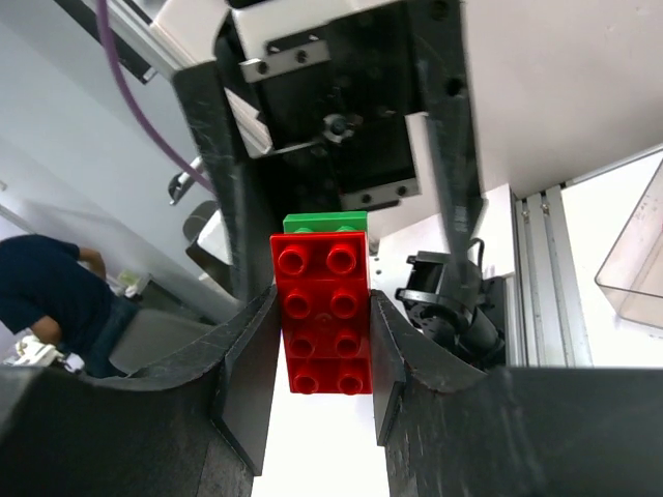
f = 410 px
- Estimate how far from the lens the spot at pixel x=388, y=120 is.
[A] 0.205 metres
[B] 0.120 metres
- [A] 0.205 metres
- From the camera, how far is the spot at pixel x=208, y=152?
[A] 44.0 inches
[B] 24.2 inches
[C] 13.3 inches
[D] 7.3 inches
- [D] 7.3 inches
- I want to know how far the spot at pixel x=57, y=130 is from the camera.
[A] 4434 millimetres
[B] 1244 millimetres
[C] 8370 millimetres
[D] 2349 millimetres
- [D] 2349 millimetres
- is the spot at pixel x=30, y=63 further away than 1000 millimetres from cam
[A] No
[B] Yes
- [B] Yes
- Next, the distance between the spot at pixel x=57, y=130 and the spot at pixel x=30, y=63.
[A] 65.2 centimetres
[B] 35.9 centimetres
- [B] 35.9 centimetres
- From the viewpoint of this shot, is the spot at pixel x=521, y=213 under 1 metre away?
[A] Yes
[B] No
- [A] Yes
